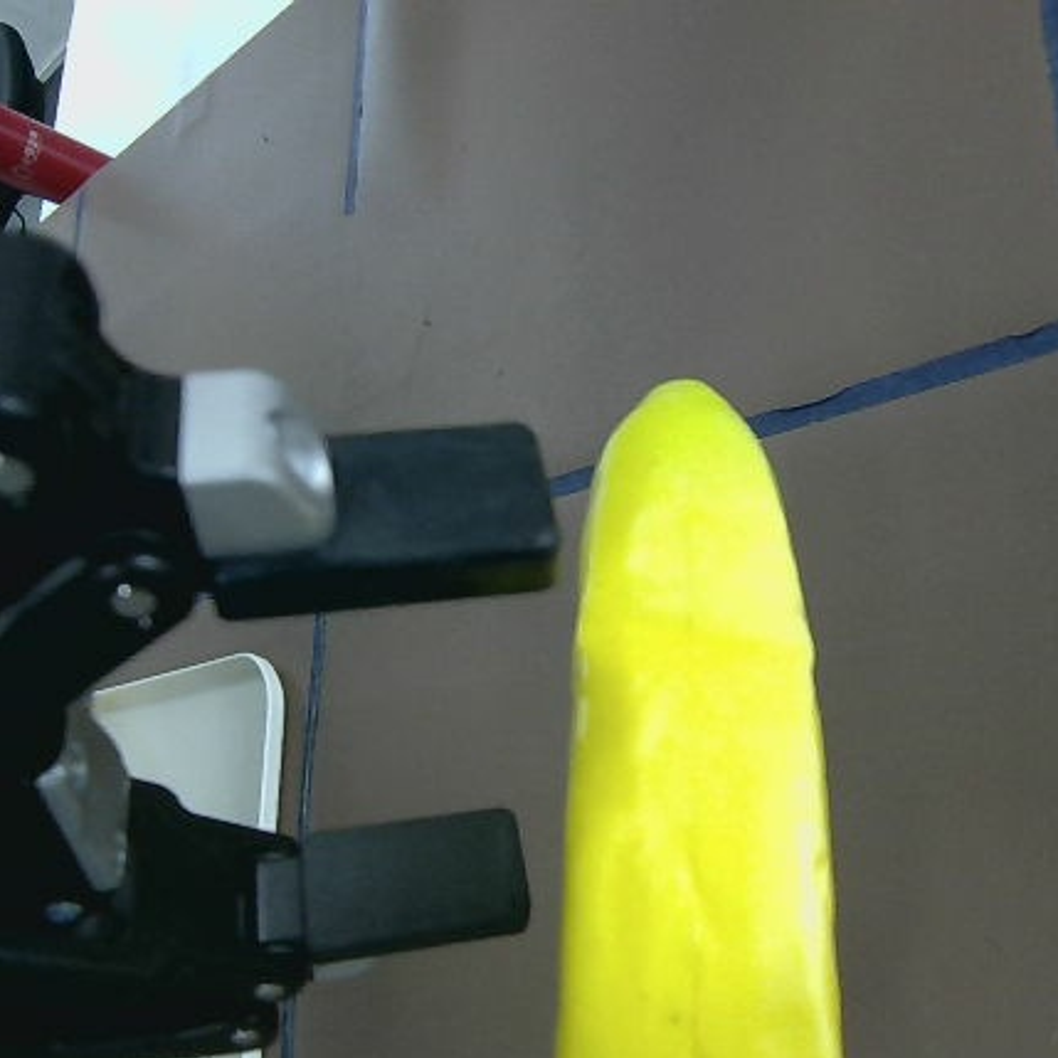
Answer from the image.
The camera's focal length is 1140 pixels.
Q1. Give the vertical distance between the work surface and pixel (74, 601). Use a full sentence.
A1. Pixel (74, 601) is 28.0 cm above the work surface.

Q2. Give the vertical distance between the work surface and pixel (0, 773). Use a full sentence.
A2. Relative to the work surface, the height of pixel (0, 773) is 27.4 cm.

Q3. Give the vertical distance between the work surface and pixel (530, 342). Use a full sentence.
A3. Measured up from the work surface, pixel (530, 342) is at 0.0 cm.

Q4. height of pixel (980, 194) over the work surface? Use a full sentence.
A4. Measured up from the work surface, pixel (980, 194) is at 0.0 cm.

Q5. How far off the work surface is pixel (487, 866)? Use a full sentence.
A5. Pixel (487, 866) is 17.4 cm above the work surface.

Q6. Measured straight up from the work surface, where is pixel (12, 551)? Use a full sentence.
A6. Measured up from the work surface, pixel (12, 551) is at 28.7 cm.

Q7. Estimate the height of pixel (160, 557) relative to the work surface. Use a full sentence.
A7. Relative to the work surface, the height of pixel (160, 557) is 27.4 cm.

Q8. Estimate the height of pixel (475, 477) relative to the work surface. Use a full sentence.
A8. Pixel (475, 477) is 24.3 cm above the work surface.

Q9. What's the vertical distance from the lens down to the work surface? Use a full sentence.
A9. The lens's height over the work surface is 33.4 cm.

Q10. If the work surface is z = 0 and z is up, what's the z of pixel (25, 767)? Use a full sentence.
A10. Pixel (25, 767) is 27.1 cm above the work surface.

